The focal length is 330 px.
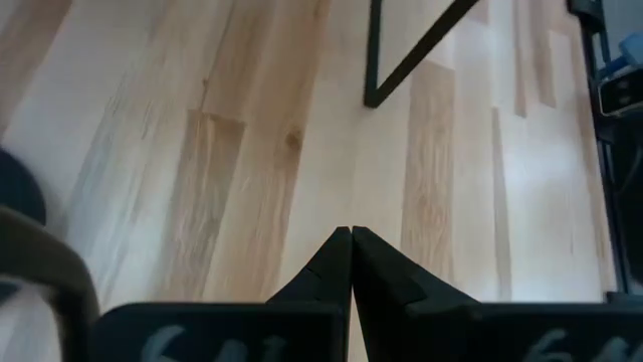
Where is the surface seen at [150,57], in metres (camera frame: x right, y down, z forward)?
(-0.123, -0.090, 0.228)

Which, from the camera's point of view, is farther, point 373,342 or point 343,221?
point 343,221

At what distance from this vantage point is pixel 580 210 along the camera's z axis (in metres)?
0.329

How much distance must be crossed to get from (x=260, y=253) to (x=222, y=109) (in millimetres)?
107

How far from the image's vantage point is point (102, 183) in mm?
197

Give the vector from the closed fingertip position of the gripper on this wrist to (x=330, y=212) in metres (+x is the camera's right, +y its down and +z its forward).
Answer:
(-0.005, 0.001, 0.131)

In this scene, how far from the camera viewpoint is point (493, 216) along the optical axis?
290 millimetres

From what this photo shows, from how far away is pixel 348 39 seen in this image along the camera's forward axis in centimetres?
29.2

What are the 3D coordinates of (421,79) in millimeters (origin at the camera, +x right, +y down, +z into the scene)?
(93, -99, 307)

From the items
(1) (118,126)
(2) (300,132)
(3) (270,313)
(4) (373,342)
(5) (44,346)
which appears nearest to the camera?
(3) (270,313)

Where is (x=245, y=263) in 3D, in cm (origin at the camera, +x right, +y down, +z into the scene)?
(-5.1, 5.1, 21.1)

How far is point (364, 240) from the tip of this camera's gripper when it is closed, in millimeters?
18

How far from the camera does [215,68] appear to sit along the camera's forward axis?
24.2 cm

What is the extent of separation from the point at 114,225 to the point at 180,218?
3.7 centimetres

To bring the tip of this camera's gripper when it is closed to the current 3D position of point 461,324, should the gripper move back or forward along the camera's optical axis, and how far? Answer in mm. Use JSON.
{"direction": "back", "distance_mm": 69}

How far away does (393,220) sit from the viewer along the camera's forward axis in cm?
25.6

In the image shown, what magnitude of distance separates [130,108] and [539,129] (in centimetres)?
38.0

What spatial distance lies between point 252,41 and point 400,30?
0.488 feet

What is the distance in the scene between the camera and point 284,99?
0.254m

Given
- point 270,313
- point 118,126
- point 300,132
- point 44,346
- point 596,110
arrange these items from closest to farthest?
point 270,313
point 44,346
point 118,126
point 300,132
point 596,110

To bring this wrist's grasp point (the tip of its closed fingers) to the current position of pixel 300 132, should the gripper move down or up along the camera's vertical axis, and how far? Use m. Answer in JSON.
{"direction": "up", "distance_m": 0.059}

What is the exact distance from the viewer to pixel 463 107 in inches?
12.44

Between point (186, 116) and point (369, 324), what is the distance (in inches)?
7.72

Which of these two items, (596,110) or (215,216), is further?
(596,110)

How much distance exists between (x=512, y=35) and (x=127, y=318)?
456mm

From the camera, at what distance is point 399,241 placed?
252 mm

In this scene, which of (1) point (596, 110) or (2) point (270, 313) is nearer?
(2) point (270, 313)
